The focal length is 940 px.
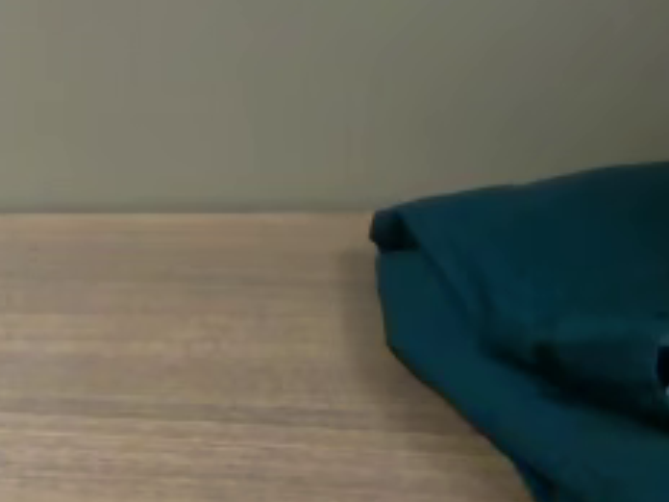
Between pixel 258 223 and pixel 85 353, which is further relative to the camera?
pixel 258 223

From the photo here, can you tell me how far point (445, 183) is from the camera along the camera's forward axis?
2.041 feet

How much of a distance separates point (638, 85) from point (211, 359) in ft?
1.020

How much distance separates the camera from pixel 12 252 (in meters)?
0.576

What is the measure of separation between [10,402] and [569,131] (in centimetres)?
37.5

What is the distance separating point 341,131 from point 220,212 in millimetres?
99

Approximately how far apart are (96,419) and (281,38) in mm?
264

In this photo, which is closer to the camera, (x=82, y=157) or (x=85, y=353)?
(x=85, y=353)

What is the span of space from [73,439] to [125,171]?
0.244 meters

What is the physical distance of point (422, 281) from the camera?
48.0 cm

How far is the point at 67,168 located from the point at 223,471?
29.0cm

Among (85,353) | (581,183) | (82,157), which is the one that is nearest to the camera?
(85,353)

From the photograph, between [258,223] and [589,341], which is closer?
[589,341]

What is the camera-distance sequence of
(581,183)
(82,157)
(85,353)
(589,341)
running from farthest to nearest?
1. (82,157)
2. (581,183)
3. (85,353)
4. (589,341)

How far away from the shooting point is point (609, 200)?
524 mm

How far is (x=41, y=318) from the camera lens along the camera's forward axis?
0.503 meters

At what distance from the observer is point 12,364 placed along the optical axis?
46.4 cm

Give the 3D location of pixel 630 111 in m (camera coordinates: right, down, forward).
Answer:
(0.176, -0.086, 0.602)

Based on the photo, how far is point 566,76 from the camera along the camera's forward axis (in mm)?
588

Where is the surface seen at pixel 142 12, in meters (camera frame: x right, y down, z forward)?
(-0.117, -0.145, 0.556)

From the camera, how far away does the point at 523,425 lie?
1.278ft

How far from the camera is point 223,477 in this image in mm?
394

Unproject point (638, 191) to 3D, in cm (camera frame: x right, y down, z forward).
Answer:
(15.9, -3.2, 53.2)
